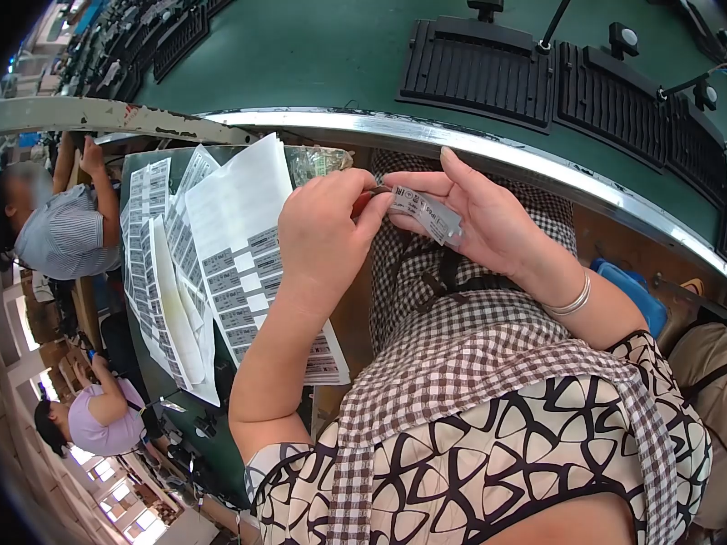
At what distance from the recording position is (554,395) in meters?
0.136

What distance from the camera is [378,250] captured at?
0.481m

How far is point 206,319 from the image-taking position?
40.1 centimetres

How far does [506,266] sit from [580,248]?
109.1cm

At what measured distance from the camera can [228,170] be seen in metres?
0.322

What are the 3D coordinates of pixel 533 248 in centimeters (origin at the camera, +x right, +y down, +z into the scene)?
(13.5, -1.9, 19.1)

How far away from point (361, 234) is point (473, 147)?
0.541 ft

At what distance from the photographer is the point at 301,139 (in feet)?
1.445

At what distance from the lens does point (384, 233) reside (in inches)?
18.57

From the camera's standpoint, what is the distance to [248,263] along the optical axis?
1.119 ft

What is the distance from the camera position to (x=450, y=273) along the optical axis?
34.8 centimetres

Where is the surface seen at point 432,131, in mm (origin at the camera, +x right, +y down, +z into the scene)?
(74, -157, 273)

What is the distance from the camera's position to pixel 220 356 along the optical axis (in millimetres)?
402

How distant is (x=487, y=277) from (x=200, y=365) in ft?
1.538

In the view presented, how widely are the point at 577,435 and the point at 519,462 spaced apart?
4.6 centimetres

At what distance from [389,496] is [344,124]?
0.365 metres

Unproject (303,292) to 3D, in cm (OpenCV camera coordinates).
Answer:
(-4.9, 1.6, 22.3)
